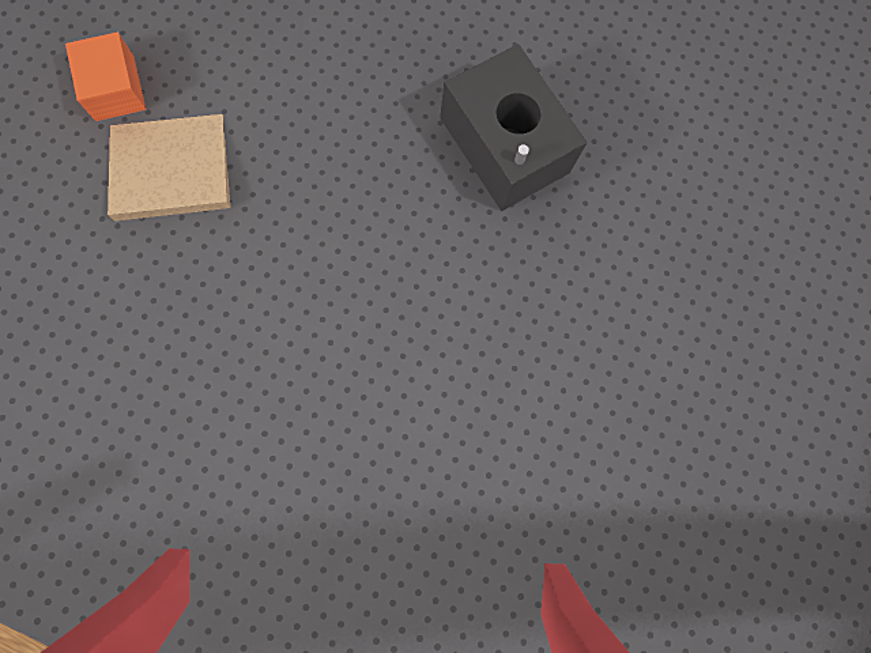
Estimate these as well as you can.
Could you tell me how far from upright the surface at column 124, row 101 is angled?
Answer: about 0 deg
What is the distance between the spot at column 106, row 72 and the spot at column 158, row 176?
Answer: about 6 cm
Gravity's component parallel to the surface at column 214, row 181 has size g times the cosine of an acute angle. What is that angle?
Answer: about 81 deg
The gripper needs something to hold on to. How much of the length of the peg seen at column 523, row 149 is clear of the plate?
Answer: about 1 cm
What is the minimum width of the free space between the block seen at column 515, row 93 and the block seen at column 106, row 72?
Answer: about 17 cm
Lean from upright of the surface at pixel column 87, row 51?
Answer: about 90 deg
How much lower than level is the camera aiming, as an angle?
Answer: about 78 deg
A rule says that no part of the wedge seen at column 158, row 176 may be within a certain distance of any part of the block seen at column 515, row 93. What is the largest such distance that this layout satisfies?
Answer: about 13 cm
